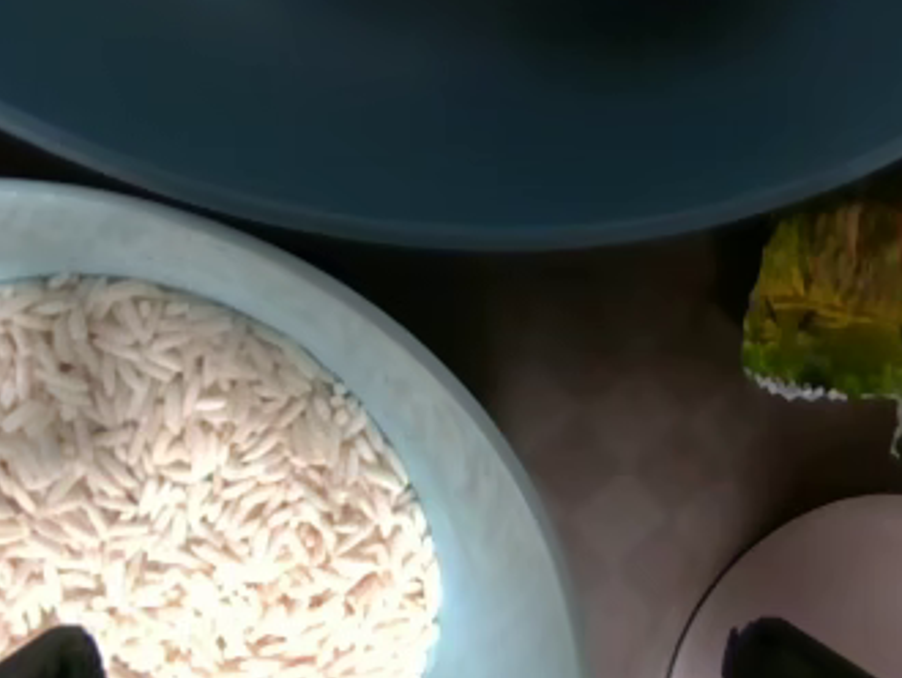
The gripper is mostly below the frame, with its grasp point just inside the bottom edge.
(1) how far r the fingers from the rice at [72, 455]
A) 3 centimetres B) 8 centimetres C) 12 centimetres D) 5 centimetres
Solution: D
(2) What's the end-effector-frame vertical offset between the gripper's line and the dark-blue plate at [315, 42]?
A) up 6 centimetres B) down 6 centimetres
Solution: A
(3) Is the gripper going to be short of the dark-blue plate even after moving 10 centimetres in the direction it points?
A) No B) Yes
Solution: A
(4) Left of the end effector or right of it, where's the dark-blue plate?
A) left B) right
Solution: A
